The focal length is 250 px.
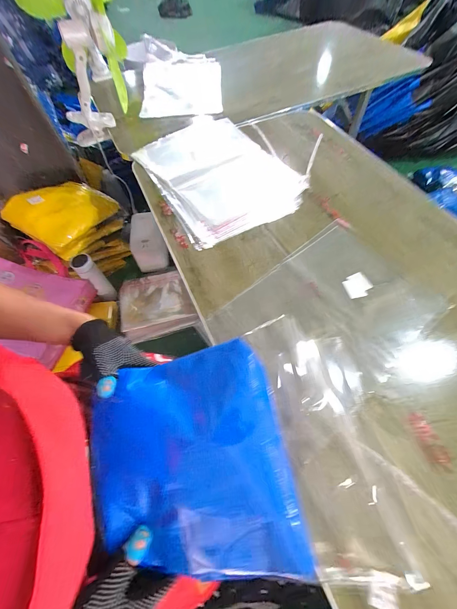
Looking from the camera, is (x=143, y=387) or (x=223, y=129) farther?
(x=223, y=129)

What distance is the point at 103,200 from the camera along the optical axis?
859mm

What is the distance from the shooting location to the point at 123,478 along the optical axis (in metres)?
0.277

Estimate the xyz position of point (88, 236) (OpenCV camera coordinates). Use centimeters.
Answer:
(-47.3, -23.0, 85.0)

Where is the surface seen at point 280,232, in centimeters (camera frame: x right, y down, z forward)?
(11.4, -15.7, 54.8)

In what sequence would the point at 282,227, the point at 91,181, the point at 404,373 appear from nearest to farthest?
the point at 404,373, the point at 282,227, the point at 91,181

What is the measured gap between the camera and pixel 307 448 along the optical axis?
13.42 inches

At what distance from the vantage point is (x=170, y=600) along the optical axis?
1.024 feet

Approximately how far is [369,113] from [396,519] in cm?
160.6

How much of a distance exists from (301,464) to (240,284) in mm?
302

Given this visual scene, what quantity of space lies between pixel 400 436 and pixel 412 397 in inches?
2.47

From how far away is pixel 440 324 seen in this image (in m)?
0.434

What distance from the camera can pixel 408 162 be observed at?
4.907 feet

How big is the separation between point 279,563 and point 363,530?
13.5 cm

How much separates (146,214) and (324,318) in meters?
0.874

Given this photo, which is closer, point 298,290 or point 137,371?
point 137,371

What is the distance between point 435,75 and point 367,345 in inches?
61.46

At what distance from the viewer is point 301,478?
32.5 cm

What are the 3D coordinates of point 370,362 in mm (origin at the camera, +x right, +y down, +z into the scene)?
(227, 92, 403)

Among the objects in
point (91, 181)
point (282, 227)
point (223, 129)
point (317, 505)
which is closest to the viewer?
point (317, 505)

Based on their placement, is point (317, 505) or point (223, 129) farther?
point (223, 129)

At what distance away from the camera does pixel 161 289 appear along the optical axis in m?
0.994

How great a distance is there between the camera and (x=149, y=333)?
0.918 m
